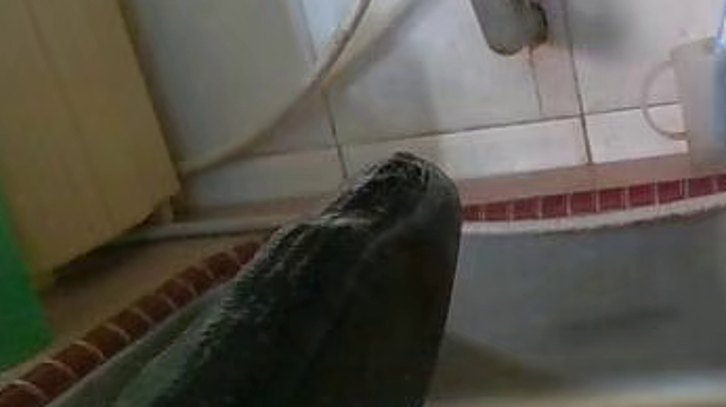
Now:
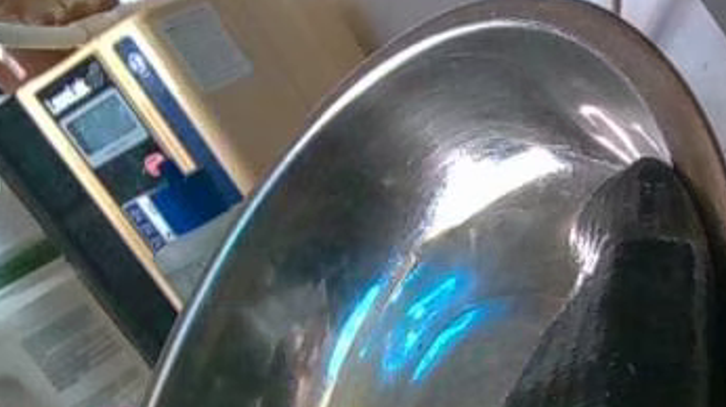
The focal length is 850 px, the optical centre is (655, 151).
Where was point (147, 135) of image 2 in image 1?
out of view
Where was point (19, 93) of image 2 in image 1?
out of view
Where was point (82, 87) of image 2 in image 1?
out of view
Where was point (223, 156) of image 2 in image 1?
out of view
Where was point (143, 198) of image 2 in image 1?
out of view
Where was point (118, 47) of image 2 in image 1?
out of view
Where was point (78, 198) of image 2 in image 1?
out of view
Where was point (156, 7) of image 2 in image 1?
out of view
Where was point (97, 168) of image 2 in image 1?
out of view
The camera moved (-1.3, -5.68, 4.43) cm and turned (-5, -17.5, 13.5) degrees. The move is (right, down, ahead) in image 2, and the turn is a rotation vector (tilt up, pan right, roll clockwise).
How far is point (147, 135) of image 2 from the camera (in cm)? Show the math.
Same point in image 1: out of view, so can't triangulate
Depth ≈ 50.2 cm
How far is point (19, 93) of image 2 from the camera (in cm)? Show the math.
Same point in image 1: out of view, so can't triangulate
Depth ≈ 52.6 cm
